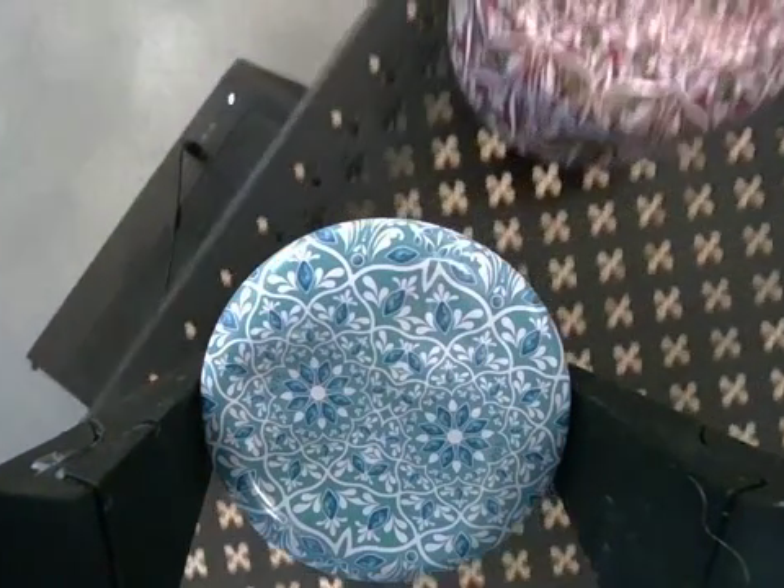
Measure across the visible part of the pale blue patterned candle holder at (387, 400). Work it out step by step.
Physical span ≈ 5.9 cm
Edges: (204, 419), (569, 380)
Span in pixels = √((569 − 204)² + (419 − 380)²) = 367 px
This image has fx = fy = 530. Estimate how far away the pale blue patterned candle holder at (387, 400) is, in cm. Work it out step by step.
Depth = focal length × physical span / span in pixels = 530 × 5.9 / 367 = 8.5 cm
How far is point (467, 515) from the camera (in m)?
0.086
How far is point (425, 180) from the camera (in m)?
0.241
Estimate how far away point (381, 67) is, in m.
0.242
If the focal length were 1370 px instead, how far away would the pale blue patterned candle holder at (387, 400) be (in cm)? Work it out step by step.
Depth = focal length × physical span / span in pixels = 1370 × 5.9 / 367 = 22.0 cm
